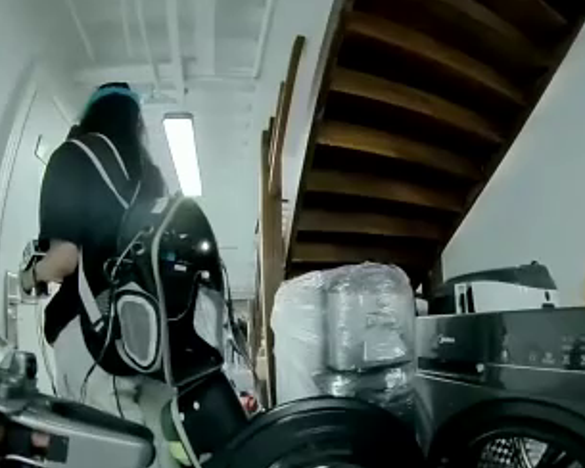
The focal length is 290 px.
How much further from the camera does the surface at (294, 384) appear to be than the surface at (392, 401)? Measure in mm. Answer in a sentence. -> My estimate is 169 millimeters.
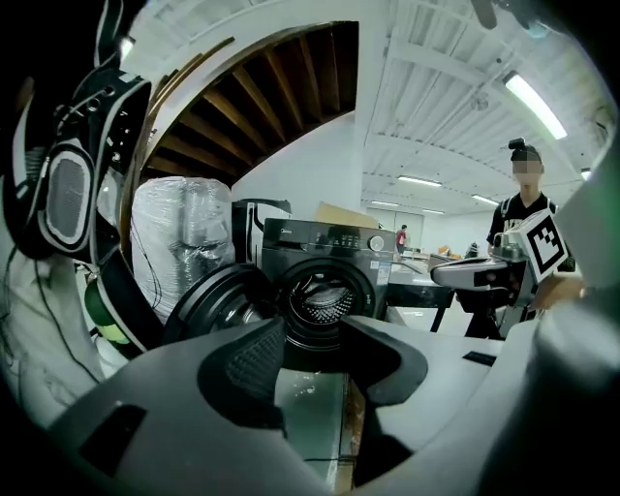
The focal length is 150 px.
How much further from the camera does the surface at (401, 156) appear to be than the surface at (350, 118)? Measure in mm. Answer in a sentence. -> My estimate is 961 millimeters.
